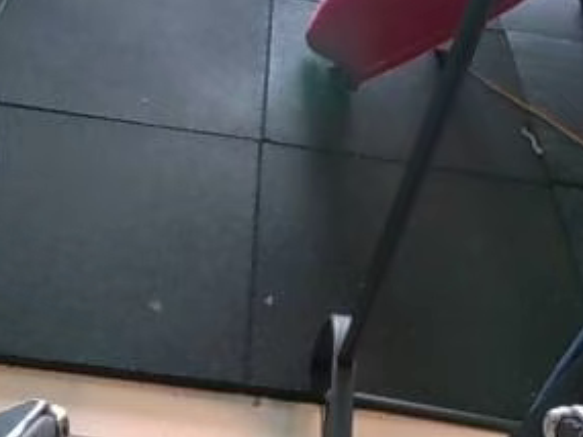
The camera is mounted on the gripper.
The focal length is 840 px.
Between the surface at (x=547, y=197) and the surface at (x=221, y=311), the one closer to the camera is the surface at (x=221, y=311).
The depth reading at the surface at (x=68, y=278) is 0.915 m.
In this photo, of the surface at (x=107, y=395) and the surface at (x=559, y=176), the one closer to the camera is the surface at (x=107, y=395).
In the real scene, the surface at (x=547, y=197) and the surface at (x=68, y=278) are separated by 0.638 m, point to point.
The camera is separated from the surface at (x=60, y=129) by 1.064 m.
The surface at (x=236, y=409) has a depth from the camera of 0.841 m.
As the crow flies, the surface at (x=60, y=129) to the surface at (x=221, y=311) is 0.340 m.
